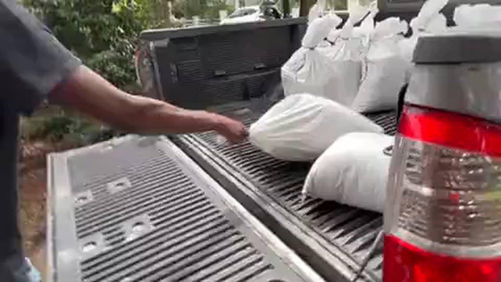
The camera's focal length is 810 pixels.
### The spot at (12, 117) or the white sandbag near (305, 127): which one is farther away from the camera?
the white sandbag near (305, 127)

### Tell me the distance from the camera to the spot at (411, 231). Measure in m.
1.79 m

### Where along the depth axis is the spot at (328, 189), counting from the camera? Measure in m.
2.56 m

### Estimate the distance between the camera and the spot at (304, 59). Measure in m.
4.05 m

